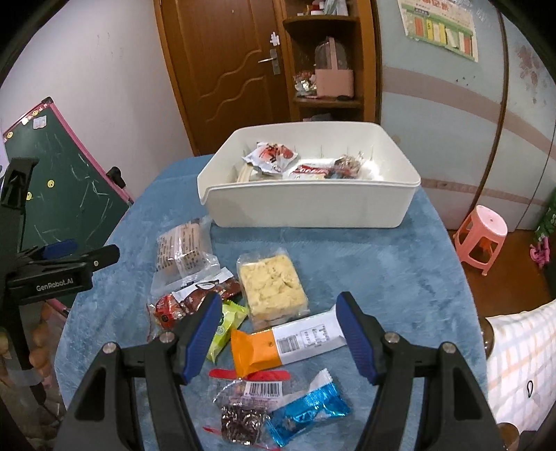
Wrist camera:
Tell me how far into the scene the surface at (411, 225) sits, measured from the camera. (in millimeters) 283
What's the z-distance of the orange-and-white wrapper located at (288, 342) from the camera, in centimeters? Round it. 18
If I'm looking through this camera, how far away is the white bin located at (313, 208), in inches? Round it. 11
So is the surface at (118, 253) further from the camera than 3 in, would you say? yes
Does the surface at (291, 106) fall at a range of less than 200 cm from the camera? yes
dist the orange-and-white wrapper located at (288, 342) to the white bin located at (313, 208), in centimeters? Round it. 17
